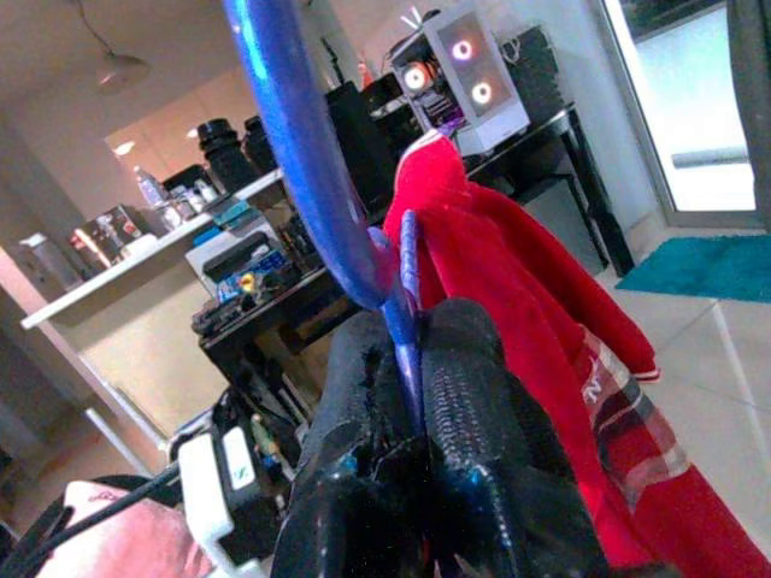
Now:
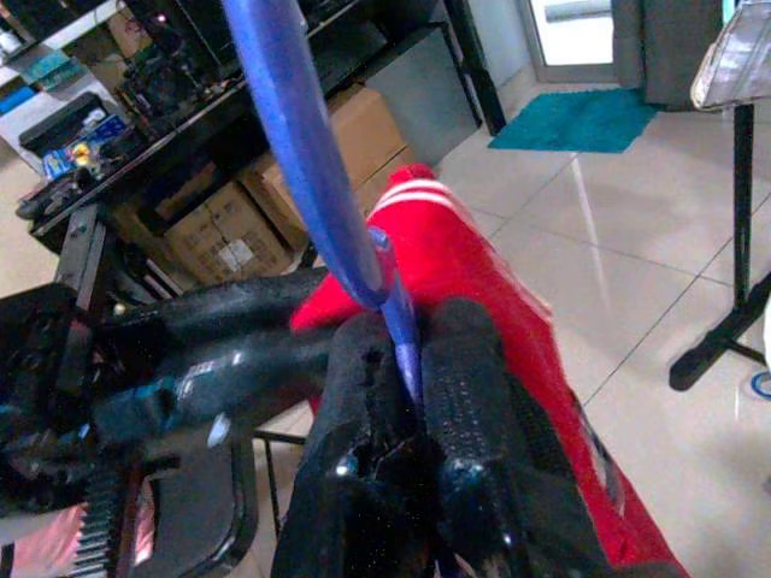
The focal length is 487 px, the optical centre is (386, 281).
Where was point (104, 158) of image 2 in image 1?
[265, 287]
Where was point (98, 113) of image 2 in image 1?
[263, 248]
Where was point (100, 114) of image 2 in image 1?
[265, 249]
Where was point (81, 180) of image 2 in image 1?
[245, 304]
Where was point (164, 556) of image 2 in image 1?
out of view
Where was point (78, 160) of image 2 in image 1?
[245, 287]
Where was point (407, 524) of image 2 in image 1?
on the gripper
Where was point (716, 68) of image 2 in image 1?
out of view
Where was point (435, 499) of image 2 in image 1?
on the gripper
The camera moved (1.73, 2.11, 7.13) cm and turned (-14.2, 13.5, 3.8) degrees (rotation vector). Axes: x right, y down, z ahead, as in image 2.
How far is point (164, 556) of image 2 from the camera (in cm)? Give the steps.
Match in image 1: out of view, so can't triangulate
Depth ~ 78.7 cm
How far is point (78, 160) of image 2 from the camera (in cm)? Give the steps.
Match in image 1: (245, 287)
Lens distortion: small
Corrected for the turn = (245, 287) rotated by (14.2, -13.5, -3.8) degrees = (99, 173)
Disparity in x = 99 - 78 = 21 px
Pixels from centre = 99 - 386 = -287 px
Depth = (focal length * move right - pixels from centre * move ahead) / disparity = (487 * 1.73 - (-287) * 7.13) / 21 = (842.51 - (-2046.31)) / 21 = 2888.82 / 21 = 137.6 cm
